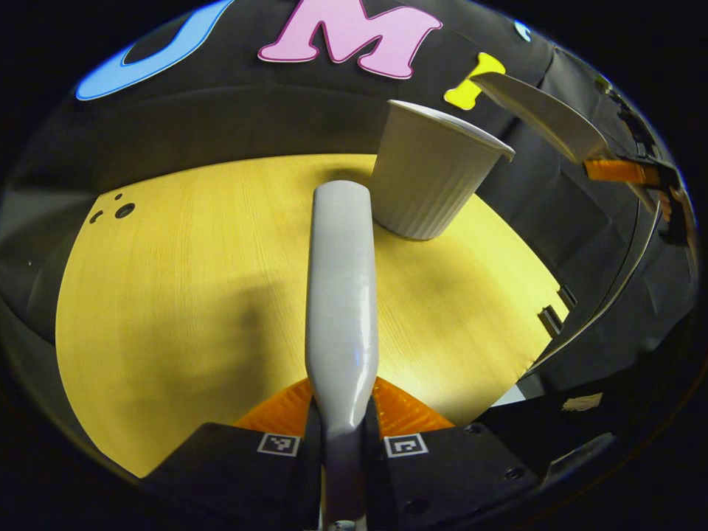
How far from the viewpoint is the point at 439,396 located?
247mm

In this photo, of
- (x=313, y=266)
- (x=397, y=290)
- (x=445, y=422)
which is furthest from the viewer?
(x=397, y=290)

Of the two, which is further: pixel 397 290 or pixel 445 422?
pixel 397 290

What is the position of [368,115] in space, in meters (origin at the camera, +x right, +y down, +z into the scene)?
(0.043, -0.456, 0.512)

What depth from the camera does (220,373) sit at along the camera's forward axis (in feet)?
0.677

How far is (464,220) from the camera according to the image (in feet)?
1.832

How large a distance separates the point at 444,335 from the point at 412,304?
7.2 cm

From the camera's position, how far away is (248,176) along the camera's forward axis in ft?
1.530

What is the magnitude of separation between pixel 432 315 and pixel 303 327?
0.189m

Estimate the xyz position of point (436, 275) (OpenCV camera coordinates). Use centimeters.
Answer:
(14.3, 1.9, 39.3)

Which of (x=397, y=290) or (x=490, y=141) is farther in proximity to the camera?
(x=397, y=290)

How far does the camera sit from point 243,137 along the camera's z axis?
0.444 metres

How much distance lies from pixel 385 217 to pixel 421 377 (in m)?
0.311

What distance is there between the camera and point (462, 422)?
223 mm

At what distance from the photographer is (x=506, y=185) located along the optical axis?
768mm

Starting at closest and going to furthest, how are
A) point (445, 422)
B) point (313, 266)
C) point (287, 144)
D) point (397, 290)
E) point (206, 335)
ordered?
1. point (445, 422)
2. point (313, 266)
3. point (206, 335)
4. point (397, 290)
5. point (287, 144)

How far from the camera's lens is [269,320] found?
0.882ft

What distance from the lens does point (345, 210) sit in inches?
5.14

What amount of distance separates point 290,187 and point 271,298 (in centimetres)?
29.6

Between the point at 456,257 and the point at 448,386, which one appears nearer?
the point at 448,386

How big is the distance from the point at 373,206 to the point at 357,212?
0.327m

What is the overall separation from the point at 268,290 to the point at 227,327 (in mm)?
78

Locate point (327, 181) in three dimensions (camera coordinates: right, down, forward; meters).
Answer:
(-0.061, -0.223, 0.513)
